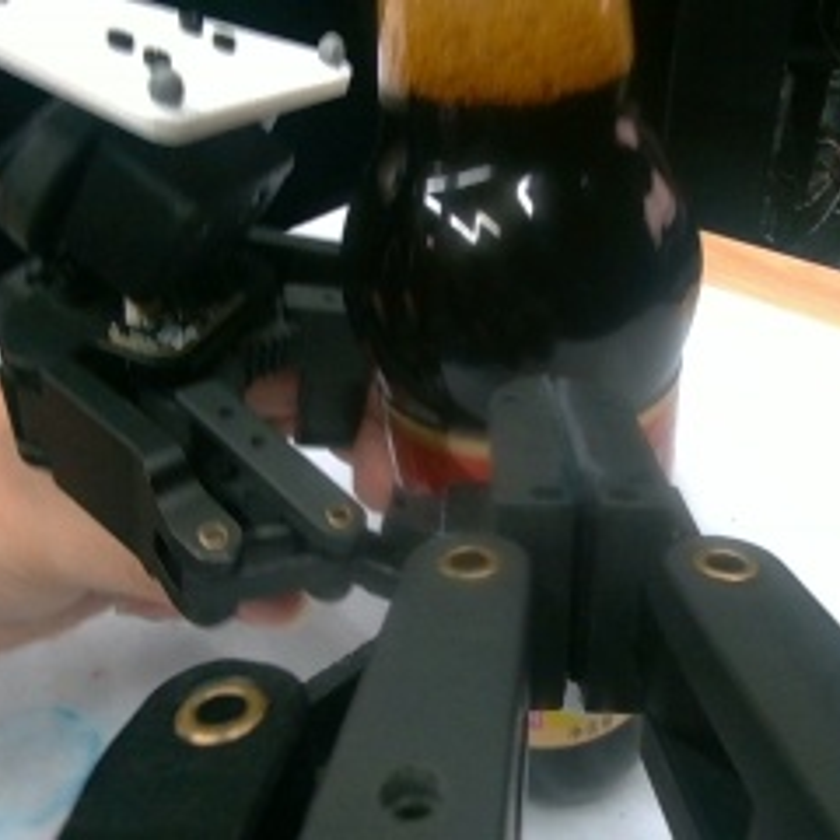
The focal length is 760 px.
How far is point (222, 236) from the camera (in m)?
0.15
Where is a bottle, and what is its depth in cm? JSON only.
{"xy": [523, 236], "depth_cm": 11.5}
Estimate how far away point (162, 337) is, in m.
0.14
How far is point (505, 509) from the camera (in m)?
0.08
